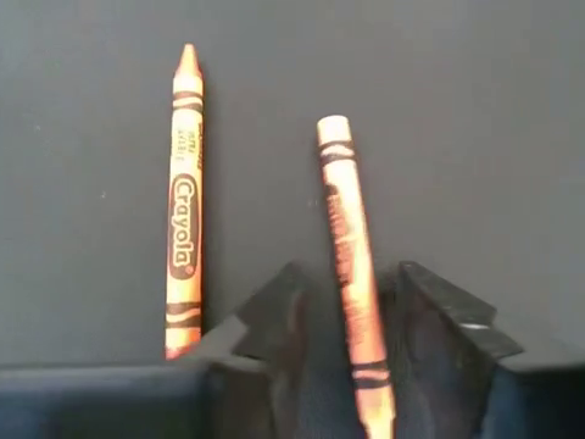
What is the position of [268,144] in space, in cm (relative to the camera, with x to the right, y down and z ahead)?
(-0.7, -2.2, 11.9)

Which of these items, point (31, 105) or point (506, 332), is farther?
point (31, 105)

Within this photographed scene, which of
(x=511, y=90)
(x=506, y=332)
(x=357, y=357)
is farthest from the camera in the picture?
(x=511, y=90)

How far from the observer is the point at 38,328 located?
10.8 cm

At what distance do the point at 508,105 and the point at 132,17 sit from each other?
0.405 feet

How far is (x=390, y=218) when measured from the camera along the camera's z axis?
0.371 feet

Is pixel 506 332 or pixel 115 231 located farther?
pixel 115 231

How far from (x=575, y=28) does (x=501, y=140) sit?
0.170ft

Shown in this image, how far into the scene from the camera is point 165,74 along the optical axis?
124 millimetres

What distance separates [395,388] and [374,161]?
63 mm

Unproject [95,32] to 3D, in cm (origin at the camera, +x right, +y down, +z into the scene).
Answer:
(-6.2, -5.9, 12.8)

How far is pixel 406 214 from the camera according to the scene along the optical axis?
0.11m

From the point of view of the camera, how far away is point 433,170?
11.6 cm

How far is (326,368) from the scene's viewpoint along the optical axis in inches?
4.09

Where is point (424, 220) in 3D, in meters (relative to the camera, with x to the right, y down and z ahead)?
(0.038, 0.000, 0.113)

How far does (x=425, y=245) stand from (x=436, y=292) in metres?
0.03

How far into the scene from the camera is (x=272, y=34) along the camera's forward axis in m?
0.13

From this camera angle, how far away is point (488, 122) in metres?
0.12

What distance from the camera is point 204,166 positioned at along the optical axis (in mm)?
117

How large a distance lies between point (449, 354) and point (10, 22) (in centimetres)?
15.7

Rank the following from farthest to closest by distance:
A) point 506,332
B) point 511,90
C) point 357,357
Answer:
point 511,90 > point 357,357 > point 506,332

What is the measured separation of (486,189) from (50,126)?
131 millimetres
